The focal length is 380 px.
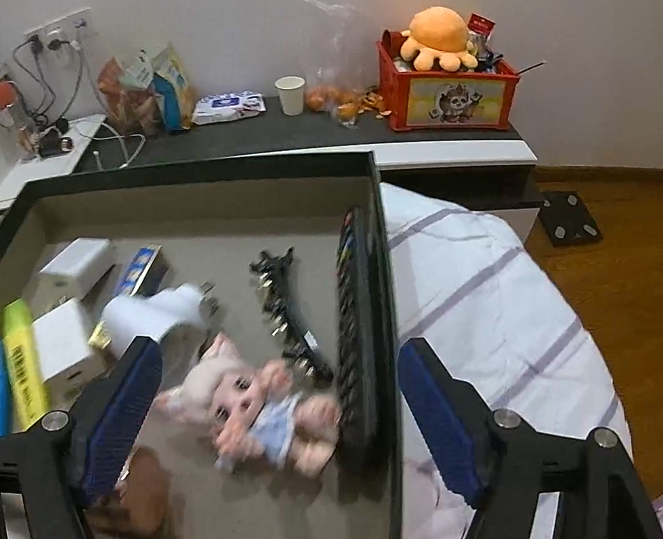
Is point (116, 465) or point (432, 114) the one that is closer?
point (116, 465)

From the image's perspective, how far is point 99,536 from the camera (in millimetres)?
144

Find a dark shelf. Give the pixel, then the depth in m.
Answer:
(410, 136), 0.886 m

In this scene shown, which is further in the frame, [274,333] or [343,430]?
[274,333]

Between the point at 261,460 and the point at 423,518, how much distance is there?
0.089 m

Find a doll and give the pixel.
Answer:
[251, 407]

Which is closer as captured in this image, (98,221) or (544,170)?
(98,221)

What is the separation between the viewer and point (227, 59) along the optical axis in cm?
91.2

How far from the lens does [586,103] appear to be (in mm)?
1080

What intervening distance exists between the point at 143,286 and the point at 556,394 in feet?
0.866

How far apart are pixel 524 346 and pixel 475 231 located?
95 millimetres

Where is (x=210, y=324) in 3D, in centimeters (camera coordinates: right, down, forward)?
(-7.2, 3.4, 22.3)

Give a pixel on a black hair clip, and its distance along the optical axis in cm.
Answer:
(285,310), 21.8 cm

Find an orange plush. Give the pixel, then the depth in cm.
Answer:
[438, 33], 74.2 cm

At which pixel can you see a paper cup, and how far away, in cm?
[290,95], 91.3 cm

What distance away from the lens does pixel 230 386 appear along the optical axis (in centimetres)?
16.2

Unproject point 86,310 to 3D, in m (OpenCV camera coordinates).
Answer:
(-0.171, 0.032, 0.231)

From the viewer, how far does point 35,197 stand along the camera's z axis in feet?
0.813

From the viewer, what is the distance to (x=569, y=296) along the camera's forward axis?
3.479ft

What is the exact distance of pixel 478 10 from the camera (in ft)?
2.739

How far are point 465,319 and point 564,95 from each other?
127.7 cm

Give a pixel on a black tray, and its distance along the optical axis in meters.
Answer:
(223, 164), 0.241 meters

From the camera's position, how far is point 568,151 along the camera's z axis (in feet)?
4.139
